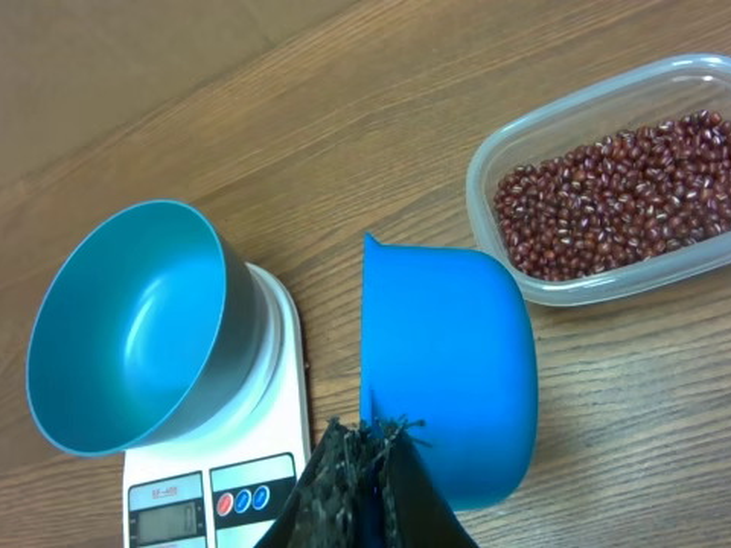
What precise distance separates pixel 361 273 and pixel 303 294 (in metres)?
0.051

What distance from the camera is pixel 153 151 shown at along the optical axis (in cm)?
54.8

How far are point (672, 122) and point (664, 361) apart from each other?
0.454 feet

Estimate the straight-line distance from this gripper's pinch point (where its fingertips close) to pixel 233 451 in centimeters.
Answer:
27.6

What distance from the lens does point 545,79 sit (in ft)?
1.230

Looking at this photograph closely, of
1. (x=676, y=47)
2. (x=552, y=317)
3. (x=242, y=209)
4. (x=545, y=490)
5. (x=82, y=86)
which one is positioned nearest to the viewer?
(x=545, y=490)

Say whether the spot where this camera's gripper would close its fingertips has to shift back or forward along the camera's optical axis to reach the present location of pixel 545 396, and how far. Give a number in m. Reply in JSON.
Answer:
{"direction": "forward", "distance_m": 0.197}

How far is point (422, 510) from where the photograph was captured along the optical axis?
0.204ft

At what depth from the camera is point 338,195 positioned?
416 mm

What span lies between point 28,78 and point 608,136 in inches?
22.20

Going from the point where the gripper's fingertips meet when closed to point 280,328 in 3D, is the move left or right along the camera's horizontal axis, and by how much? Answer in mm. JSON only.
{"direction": "left", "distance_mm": 63}

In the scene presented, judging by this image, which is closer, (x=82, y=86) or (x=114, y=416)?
(x=114, y=416)

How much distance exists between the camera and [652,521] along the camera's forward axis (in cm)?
24.9

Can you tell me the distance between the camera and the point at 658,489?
252 millimetres

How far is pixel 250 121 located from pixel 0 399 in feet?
1.218

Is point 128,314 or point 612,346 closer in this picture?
point 612,346

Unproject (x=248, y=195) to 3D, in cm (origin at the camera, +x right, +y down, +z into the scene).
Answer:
(-10.7, -7.2, 46.0)

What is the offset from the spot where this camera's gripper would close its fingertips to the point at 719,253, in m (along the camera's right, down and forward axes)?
(0.159, -0.044, 0.125)

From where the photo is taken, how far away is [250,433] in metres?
0.339

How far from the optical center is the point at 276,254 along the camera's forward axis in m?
0.419

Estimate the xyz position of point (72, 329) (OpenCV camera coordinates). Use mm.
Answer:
(-214, 41, 365)

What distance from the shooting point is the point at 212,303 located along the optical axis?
374mm

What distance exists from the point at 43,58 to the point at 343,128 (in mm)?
326

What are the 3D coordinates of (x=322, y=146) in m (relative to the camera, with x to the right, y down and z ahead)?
(-0.039, -0.114, 0.445)

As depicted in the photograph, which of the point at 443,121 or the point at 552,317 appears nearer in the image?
the point at 552,317

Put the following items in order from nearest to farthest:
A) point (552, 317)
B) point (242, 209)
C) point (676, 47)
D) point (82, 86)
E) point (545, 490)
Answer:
point (545, 490) < point (552, 317) < point (676, 47) < point (242, 209) < point (82, 86)

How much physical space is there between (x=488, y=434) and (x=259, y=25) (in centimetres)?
52.4
